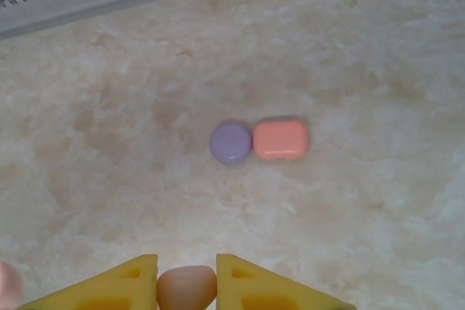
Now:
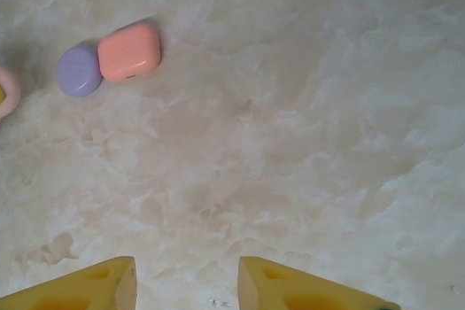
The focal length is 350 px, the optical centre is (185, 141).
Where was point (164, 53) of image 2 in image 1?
[309, 147]
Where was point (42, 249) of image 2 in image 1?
hidden
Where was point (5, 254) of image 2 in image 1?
hidden
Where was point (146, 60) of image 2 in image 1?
[297, 150]
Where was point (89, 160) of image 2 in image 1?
[225, 218]
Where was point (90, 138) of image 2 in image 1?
[230, 200]
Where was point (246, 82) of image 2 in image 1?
[381, 187]
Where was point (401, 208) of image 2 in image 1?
out of view
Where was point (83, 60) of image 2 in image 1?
[240, 136]
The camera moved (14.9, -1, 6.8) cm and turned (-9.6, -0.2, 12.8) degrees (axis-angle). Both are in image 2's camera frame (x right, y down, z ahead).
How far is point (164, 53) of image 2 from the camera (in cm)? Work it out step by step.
Match in image 1: (309, 147)
Lens distortion: small
Corrected for the turn = (309, 147) rotated by (9.6, 0.2, -12.8) degrees = (304, 60)
Shift in x = 304 - 164 = 140 px
Pixels from centre = 304 - 185 = 119 px
Depth = (focal length * move right - pixels from centre * move ahead) / shift = (350 * 14.9 - 119 * 6.8) / 140 = (5215 - 809.2) / 140 = 4405.8 / 140 = 31.5 cm
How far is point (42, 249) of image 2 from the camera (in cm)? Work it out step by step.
Match in image 1: hidden, so can't triangulate
Depth ≈ 33.8 cm
